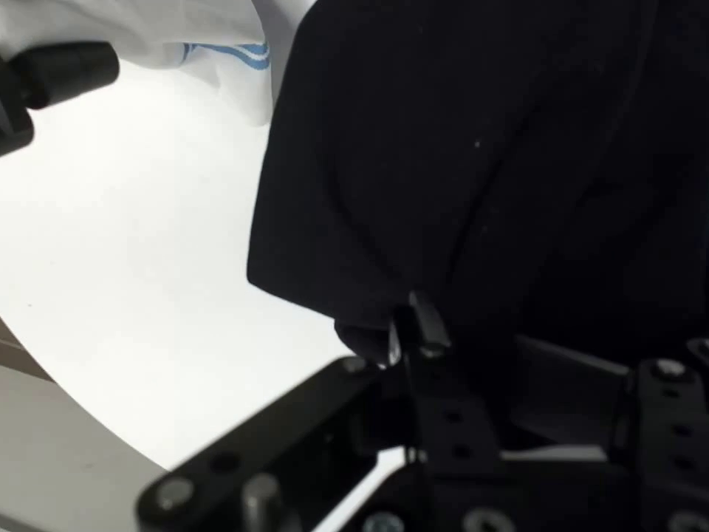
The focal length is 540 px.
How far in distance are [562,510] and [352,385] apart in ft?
0.149

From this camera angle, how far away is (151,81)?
45.7 cm

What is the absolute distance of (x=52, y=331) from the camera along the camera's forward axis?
68.2 cm

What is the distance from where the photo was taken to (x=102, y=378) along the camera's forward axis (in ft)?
2.285

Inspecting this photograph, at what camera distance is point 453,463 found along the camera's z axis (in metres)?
0.087

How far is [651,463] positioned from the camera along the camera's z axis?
0.285 ft

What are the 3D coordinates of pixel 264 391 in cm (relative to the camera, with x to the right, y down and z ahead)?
(-10.2, 14.2, 60.9)

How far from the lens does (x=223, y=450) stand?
0.094 meters

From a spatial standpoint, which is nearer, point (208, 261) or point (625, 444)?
point (625, 444)

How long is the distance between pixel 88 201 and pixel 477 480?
1.852 ft

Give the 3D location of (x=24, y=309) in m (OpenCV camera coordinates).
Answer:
(-0.419, 0.055, 0.677)

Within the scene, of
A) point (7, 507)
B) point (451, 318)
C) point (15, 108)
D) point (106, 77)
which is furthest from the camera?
point (7, 507)

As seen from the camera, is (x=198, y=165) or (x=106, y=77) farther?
(x=198, y=165)

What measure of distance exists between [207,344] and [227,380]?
0.052 metres

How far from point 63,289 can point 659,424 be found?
26.38 inches

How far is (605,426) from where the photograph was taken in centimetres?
9.7

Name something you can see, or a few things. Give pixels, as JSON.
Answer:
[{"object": "cloth", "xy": [501, 147]}]

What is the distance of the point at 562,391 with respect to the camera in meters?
0.107
